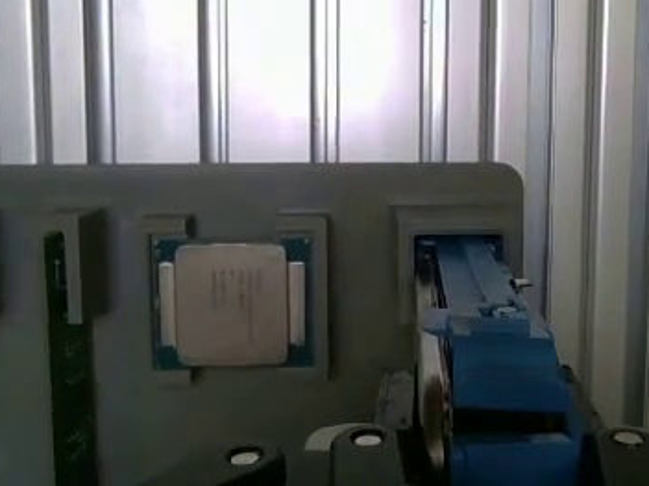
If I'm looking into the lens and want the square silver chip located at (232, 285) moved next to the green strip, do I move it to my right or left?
Right
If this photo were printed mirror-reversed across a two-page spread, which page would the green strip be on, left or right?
Right
